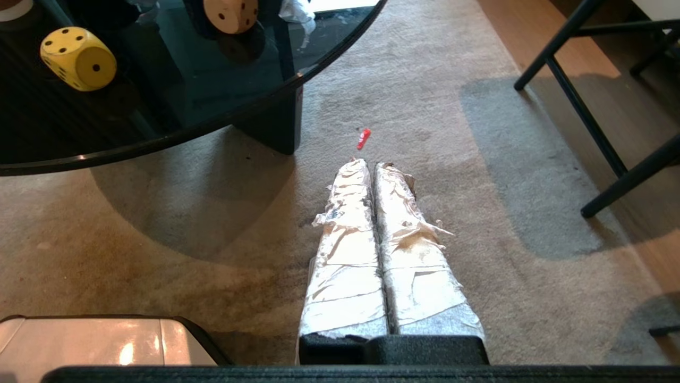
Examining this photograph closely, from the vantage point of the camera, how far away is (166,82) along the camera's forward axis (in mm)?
402

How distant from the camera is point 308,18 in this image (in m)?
0.450

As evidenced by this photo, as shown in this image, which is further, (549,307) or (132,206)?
(132,206)

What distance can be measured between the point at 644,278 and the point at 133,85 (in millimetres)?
1004

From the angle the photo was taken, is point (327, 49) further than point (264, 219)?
No

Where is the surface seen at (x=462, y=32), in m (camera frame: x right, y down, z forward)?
(0.388, -0.520, 1.080)

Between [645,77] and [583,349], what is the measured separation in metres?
0.846

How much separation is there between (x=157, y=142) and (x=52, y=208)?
650mm

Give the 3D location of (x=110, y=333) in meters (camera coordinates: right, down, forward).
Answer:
(-0.296, 0.176, 0.439)

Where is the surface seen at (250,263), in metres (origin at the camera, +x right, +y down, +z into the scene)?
(-0.194, 0.144, 0.736)

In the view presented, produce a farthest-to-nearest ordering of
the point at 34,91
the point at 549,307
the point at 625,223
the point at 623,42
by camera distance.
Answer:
the point at 623,42, the point at 625,223, the point at 549,307, the point at 34,91

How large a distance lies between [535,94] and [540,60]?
0.382 ft

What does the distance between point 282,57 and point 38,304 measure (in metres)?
0.728

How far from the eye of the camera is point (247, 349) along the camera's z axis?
662mm

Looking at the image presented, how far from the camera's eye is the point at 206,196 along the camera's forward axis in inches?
31.91

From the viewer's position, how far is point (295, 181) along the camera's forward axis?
82.7 centimetres

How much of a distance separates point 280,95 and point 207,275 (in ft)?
1.565

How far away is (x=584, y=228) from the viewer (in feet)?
2.565

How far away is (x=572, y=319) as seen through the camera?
2.265ft

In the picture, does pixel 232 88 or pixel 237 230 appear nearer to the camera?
pixel 232 88

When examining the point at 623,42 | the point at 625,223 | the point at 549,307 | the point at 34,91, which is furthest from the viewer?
the point at 623,42

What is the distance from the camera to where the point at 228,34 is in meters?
0.440

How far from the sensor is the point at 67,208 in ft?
2.614
